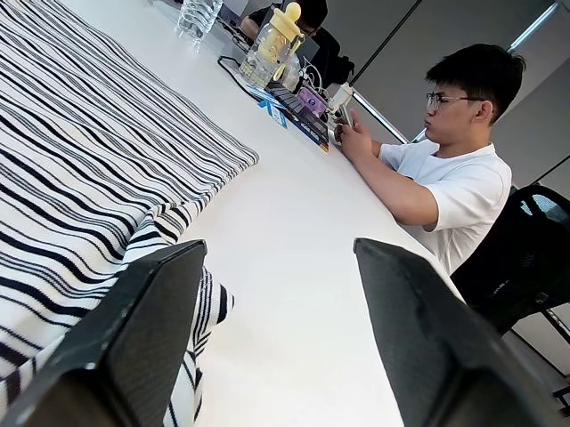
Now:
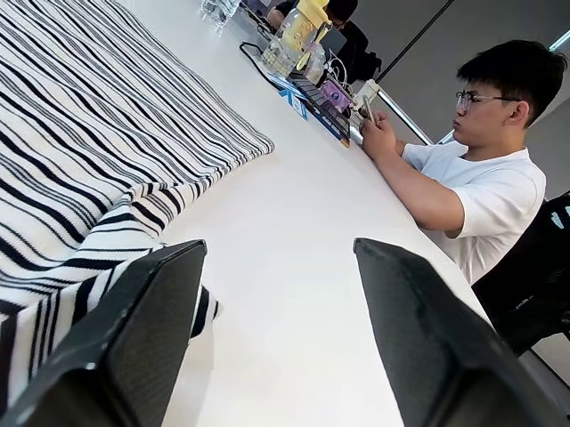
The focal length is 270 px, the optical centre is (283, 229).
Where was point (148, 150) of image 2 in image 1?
[154, 175]
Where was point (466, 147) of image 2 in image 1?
[437, 145]
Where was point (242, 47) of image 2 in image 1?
[220, 61]
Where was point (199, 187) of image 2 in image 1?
[202, 203]
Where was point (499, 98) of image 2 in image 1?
[465, 98]
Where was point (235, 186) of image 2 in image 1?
[230, 197]
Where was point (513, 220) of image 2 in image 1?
[483, 211]
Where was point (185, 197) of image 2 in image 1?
[191, 213]
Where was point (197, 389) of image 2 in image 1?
[219, 371]
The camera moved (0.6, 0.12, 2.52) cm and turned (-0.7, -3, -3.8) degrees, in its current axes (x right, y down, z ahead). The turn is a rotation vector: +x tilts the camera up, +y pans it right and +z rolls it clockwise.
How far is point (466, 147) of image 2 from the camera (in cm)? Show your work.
Same point in image 1: (437, 145)
Lens distortion: small
With the camera's turn undone = (437, 145) rotated by (0.7, 3, 3.8) degrees = (463, 150)
Shift in x = 463 - 466 = -3 px, too small to triangulate
Depth ≈ 76.5 cm
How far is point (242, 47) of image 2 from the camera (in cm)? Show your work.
Same point in image 1: (220, 61)
Lens distortion: small
With the camera's turn undone = (220, 61) rotated by (0.7, 3, 3.8) degrees = (246, 55)
Shift in y = 55 - 47 = 8 px, too small to triangulate
Depth ≈ 53.0 cm
